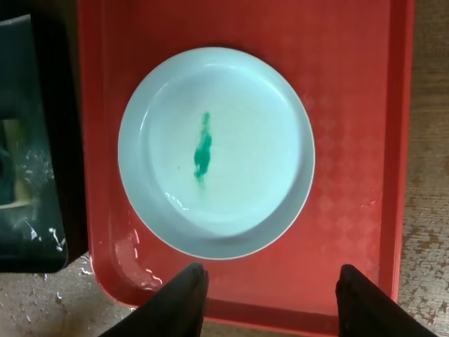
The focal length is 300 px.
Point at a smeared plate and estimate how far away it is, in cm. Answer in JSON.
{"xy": [215, 149], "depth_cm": 28.7}
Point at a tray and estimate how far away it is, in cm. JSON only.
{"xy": [353, 56], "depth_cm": 25.5}
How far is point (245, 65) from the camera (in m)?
0.269
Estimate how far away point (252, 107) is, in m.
0.274
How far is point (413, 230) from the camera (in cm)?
25.7
